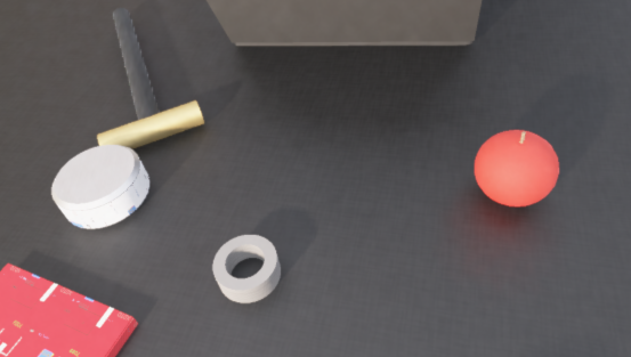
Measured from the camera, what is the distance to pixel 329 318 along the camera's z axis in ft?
1.212

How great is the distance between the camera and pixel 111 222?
0.451 m

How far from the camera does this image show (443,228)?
1.354 ft

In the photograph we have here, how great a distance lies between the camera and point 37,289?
0.405m

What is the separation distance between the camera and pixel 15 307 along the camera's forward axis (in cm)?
39.5

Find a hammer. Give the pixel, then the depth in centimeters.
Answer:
(144, 97), 55.0 centimeters

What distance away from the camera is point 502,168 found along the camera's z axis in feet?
1.266

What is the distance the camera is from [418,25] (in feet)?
1.843

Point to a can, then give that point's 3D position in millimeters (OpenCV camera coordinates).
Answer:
[100, 186], at (-197, 7, 444)

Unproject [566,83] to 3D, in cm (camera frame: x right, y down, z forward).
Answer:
(26.0, -9.9, 51.8)

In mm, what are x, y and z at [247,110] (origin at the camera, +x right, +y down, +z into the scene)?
(-78, -78, 553)

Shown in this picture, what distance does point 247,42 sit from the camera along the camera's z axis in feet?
2.095
